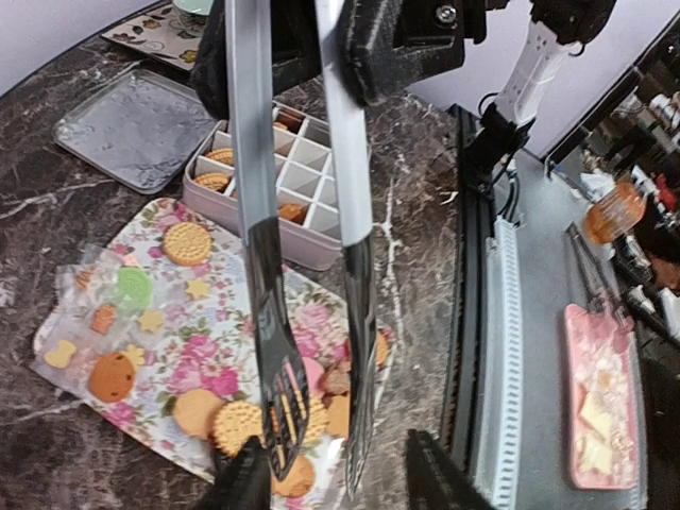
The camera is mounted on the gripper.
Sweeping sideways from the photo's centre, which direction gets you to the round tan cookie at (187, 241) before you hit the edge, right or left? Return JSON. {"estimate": "left"}
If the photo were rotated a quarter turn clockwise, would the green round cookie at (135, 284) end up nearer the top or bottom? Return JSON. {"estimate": "top"}
